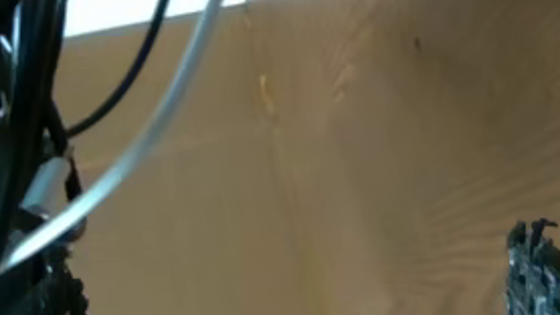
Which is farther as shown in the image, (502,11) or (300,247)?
(300,247)

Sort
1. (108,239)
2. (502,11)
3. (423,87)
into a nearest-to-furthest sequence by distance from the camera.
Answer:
(502,11) → (423,87) → (108,239)

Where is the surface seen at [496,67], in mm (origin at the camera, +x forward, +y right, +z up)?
(301, 100, 42)

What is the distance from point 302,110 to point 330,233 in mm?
152

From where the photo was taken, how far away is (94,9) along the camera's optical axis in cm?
100.3

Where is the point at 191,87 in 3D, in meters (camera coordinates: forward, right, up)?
(1.055, -0.143, 0.114)

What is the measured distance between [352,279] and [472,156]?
1.329 ft

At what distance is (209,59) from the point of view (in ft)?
3.513

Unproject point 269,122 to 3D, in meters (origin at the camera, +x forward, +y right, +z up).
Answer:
(1.047, -0.016, 0.058)

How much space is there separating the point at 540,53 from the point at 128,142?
0.833 meters

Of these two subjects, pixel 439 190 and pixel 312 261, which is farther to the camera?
pixel 312 261

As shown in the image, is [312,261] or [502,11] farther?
[312,261]

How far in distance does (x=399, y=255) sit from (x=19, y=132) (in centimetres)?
42.4

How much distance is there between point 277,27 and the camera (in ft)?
2.720

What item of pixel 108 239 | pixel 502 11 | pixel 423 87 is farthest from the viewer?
pixel 108 239

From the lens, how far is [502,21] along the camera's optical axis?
0.930ft

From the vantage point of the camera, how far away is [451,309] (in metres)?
0.447

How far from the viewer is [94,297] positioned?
0.959 m

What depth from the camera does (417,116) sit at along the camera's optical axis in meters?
0.420

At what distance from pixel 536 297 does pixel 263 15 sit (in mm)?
859

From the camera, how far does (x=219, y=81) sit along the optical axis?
41.77 inches

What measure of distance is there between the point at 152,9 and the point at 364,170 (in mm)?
592

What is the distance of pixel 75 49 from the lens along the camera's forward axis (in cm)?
106.1
